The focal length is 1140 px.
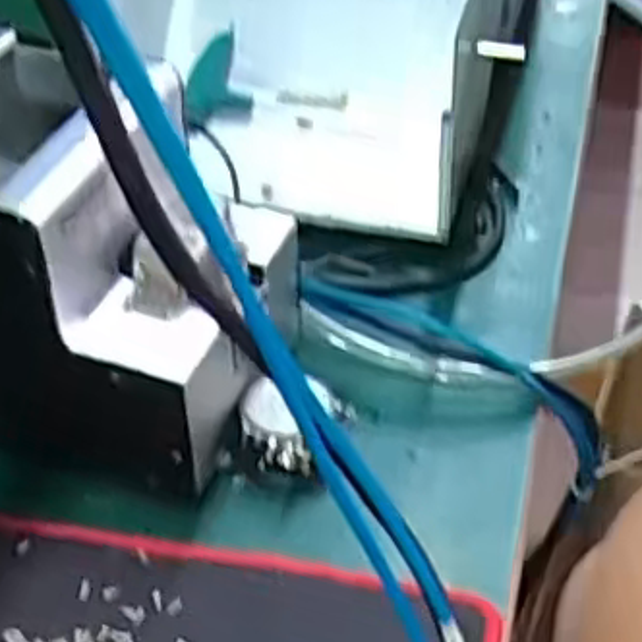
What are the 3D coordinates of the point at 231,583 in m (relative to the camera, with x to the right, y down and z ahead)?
(-0.037, 0.109, 0.467)

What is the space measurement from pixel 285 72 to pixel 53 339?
342 millimetres

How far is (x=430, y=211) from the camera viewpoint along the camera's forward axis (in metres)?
0.722

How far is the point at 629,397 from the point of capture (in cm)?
84.1

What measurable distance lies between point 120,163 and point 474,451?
0.310 m

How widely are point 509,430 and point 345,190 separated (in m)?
0.228

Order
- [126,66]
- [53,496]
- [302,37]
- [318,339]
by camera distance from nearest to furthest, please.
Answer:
[126,66], [53,496], [318,339], [302,37]

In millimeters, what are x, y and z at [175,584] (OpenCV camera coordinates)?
(-61, 110, 470)

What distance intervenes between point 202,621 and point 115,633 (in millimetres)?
35

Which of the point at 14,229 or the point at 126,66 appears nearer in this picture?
the point at 126,66

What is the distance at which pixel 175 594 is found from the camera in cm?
46.7

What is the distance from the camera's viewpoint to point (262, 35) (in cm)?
73.4

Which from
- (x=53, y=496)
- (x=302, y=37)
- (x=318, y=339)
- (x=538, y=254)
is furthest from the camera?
(x=302, y=37)

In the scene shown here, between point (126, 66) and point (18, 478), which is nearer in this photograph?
point (126, 66)

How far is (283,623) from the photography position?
0.444 m

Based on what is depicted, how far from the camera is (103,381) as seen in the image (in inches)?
18.61

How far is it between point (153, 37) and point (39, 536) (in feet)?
1.150

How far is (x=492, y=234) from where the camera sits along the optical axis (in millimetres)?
654

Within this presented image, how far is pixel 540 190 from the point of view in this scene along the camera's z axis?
2.325 feet

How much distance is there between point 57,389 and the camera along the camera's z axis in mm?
484

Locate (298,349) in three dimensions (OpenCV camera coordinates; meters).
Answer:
(-0.011, 0.015, 0.592)

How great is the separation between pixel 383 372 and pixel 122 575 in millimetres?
175

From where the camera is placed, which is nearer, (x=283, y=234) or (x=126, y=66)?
(x=126, y=66)
